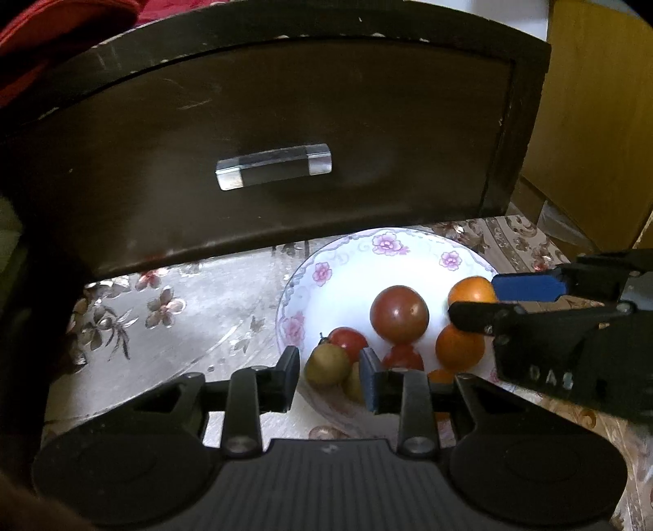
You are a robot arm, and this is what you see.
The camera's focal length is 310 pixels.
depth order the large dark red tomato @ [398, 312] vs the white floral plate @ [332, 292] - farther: the white floral plate
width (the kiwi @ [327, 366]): 26 mm
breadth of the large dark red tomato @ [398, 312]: 41 mm
